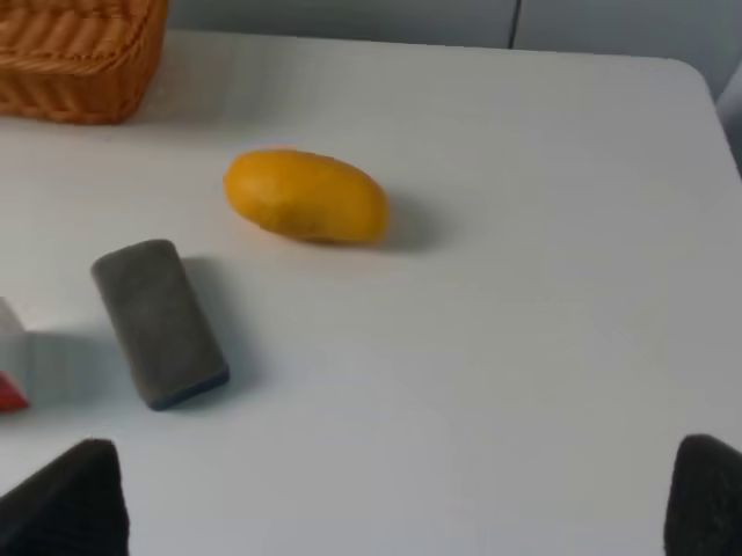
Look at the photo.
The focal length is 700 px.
Under 20 centimetres from my fingertips to the wicker basket at (78, 58)? Answer: No.
How far do the fingertips need to slide left or right to match up with the eraser at (164, 330) in cm? Roughly is fine. Answer: 13 left
How far should the end effector advance along its axis to be level with the eraser at (164, 330) in cm? Roughly is fine. Number only. Answer: 28
